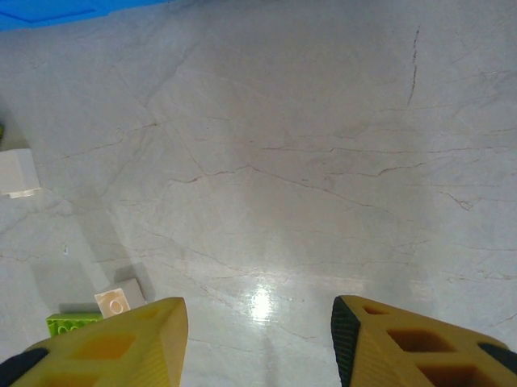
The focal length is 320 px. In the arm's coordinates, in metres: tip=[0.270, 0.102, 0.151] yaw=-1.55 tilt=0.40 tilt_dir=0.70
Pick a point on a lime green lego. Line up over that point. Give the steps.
Lime green lego: at (61, 322)
Spot straight below the gripper: (310, 214)
Gap right in the image ≈ -0.240 m
Gap up in the image ≈ -0.119 m
Image right, in the arm's axes = (cos(yaw), sin(yaw)) = (cos(-1.55), sin(-1.55)) = (0.021, -1.000)
Image up, in the arm's axes = (-sin(yaw), cos(yaw)) = (1.000, 0.021)
Move = gap right × image right + gap up × image up = -0.240 × (0.021, -1.000) + (-0.119) × (1.000, 0.021) = (-0.124, 0.238) m
Target = tip + move = (0.270, 0.102) + (-0.124, 0.238) = (0.146, 0.340) m
Distance to move = √((-0.124)² + 0.238²) = 0.268 m
Already lined up (within 0.02 m)? 0.268 ≥ 0.02, so no
